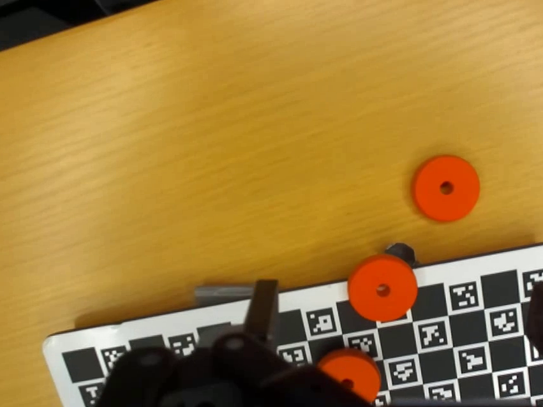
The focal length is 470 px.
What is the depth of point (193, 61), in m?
0.259
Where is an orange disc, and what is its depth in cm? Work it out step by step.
Location: (446, 189)
Opposite edges: (412, 188), (479, 188)
Size in pixels = 479 - 412 = 67 px
Actual size ≈ 3.7 cm
Distance from the camera = focal length * actual size / size in pixels = 470 * 3.7 / 67 = 26.0 cm
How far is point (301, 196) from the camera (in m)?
0.271
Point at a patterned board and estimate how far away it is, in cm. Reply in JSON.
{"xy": [459, 325], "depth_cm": 26.3}
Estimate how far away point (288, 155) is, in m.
0.267
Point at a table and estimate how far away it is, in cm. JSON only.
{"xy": [194, 160], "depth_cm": 26.9}
